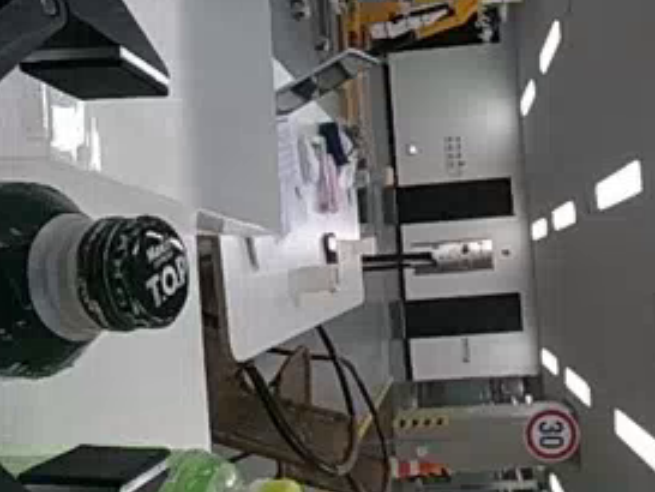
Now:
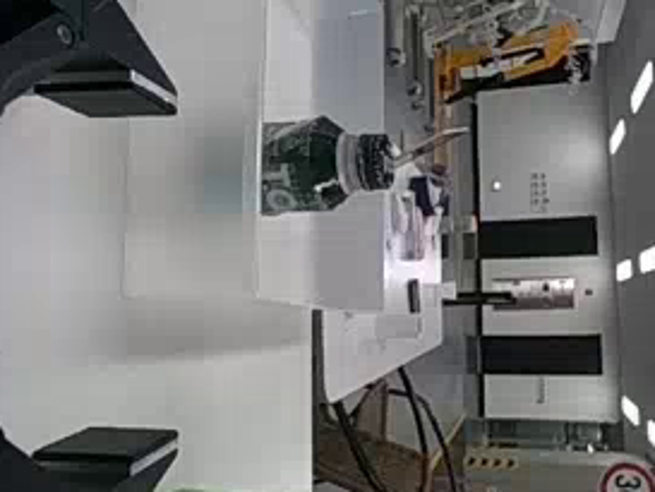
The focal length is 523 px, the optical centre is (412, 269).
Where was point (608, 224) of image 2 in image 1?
[522, 184]
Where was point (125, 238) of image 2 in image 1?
out of view
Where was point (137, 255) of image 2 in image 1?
out of view
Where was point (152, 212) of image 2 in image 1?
out of view
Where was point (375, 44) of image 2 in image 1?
out of view
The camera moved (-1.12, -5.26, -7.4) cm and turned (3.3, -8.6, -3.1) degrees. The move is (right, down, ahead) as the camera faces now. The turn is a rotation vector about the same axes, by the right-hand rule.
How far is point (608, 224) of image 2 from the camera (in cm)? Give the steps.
Same point in image 1: (522, 184)
Lens distortion: small
With the camera's turn undone = (522, 184) rotated by (-3.3, 8.6, 3.1) degrees = (610, 220)
Disparity in y = 220 - 224 = -4 px, too small to triangulate
Estimated depth ≈ 723.7 cm
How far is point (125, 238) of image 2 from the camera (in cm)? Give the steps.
Same point in image 1: out of view, so can't triangulate
Estimated depth ≈ 31.1 cm
